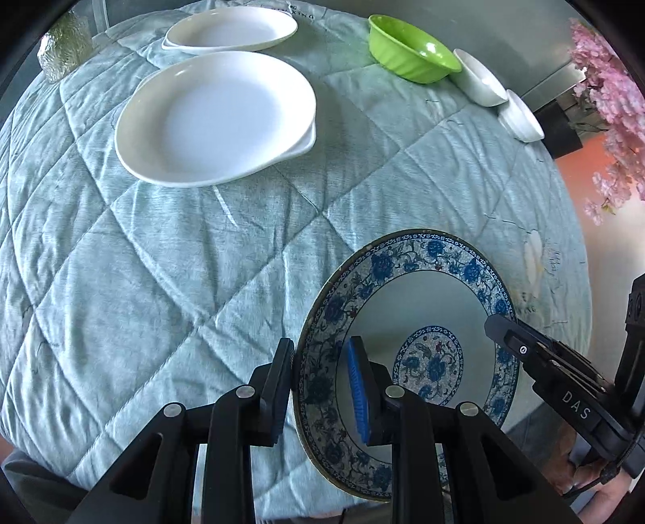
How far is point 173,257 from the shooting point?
0.127m

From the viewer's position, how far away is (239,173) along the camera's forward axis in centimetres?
12.9

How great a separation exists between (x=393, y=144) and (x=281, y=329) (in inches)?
6.90

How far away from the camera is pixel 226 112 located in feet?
0.484

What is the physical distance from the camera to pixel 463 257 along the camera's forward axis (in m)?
0.144

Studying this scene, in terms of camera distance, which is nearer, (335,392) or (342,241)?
(335,392)

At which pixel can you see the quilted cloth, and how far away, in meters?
[161, 282], 0.123 meters

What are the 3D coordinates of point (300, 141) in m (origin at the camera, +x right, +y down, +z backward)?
(-0.014, -0.090, -0.144)

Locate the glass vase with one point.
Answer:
[65,40]

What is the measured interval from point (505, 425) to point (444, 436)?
0.214 m

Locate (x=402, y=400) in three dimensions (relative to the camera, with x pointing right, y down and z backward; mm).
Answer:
(26, 40, -72)

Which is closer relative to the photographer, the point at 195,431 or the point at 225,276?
the point at 195,431

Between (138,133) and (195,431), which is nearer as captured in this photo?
(195,431)

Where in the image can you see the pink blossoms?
(609, 121)

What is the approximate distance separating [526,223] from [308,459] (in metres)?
0.352

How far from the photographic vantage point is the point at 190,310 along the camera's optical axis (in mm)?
126

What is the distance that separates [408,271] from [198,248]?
0.407 ft

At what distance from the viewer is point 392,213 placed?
0.567 feet

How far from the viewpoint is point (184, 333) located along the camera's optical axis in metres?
0.124

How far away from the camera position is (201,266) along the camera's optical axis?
0.131m
